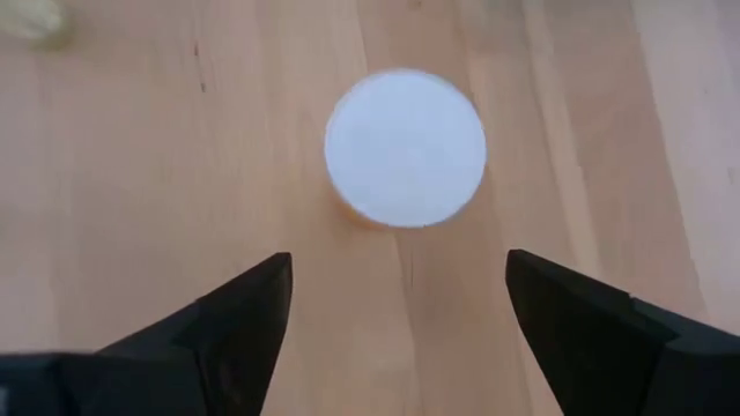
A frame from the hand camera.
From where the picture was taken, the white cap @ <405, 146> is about 100 mm away.
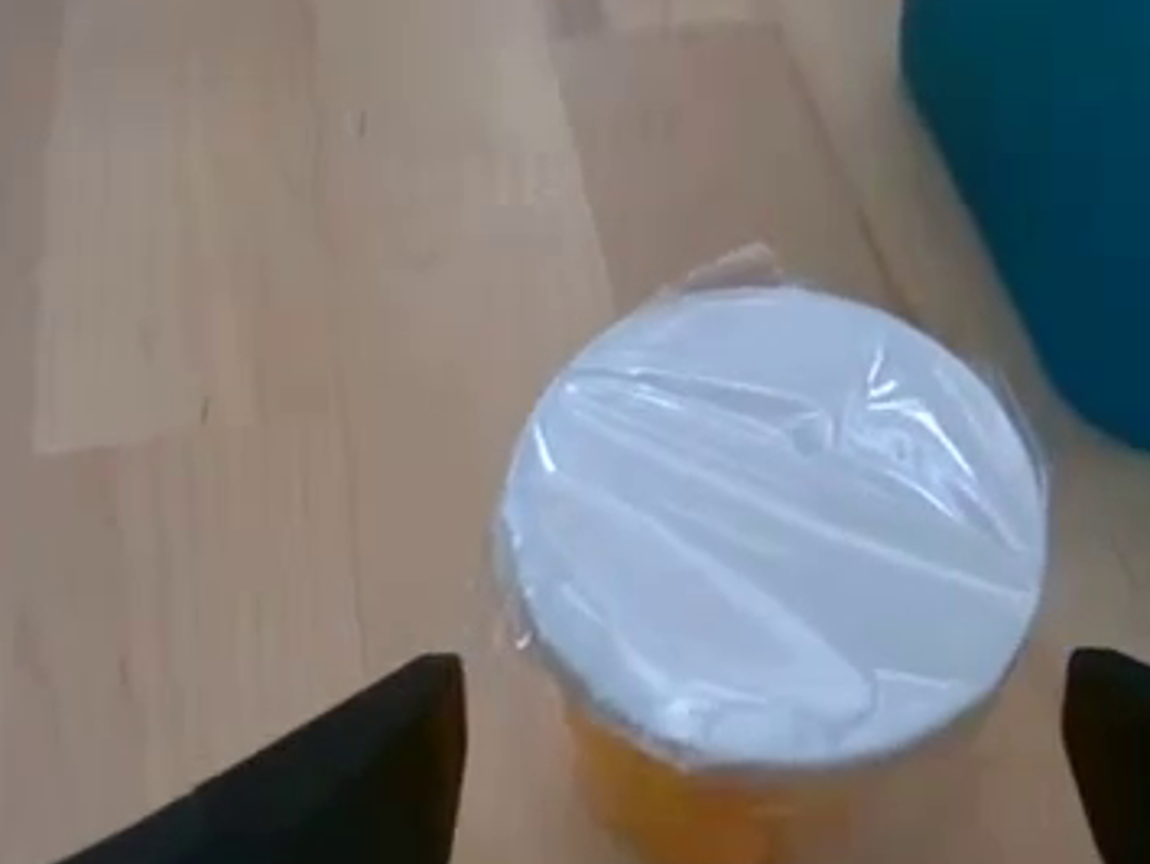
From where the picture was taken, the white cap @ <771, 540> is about 90 mm away.
